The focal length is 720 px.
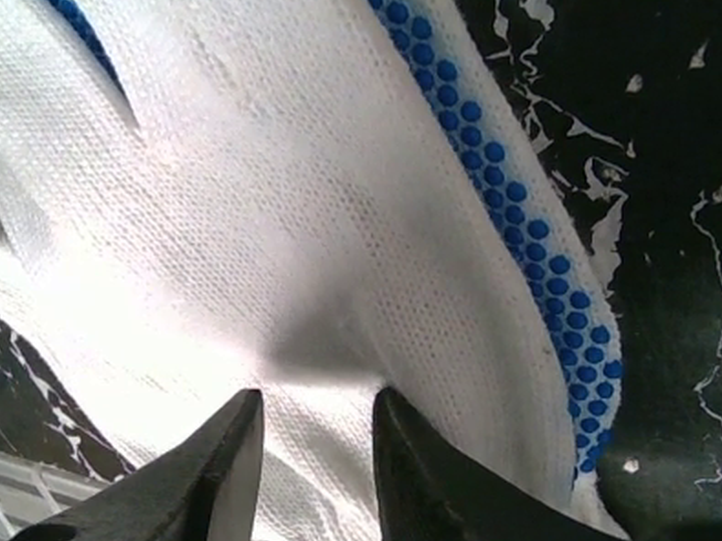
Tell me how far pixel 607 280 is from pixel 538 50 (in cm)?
3.9

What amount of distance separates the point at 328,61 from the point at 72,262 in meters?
0.07

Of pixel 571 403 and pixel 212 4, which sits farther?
pixel 571 403

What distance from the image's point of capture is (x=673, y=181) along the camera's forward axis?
10.6cm

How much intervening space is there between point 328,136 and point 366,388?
51 mm

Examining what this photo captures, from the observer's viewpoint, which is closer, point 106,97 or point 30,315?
point 106,97

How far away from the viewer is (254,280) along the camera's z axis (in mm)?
134

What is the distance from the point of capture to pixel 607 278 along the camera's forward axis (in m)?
0.12

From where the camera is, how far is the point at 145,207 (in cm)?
13.3

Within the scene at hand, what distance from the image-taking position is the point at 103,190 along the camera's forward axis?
0.440ft

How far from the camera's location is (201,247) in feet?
0.44

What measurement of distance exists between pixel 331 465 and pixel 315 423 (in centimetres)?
1.1

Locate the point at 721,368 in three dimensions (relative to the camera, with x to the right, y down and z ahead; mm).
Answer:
(59, 16, 118)

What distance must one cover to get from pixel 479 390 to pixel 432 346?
0.01 meters

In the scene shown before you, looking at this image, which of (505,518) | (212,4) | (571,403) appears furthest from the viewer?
(571,403)

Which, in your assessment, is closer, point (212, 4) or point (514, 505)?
point (514, 505)

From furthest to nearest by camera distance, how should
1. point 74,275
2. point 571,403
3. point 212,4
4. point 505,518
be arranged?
point 74,275
point 571,403
point 212,4
point 505,518

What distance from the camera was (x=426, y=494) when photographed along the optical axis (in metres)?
0.09

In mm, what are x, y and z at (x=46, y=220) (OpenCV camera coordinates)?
(-64, -10, 144)

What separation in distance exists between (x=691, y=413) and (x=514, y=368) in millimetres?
32

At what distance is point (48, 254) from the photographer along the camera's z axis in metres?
0.15

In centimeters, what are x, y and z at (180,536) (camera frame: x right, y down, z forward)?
(-1.9, 2.8, 7.3)

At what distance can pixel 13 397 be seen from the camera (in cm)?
23.7
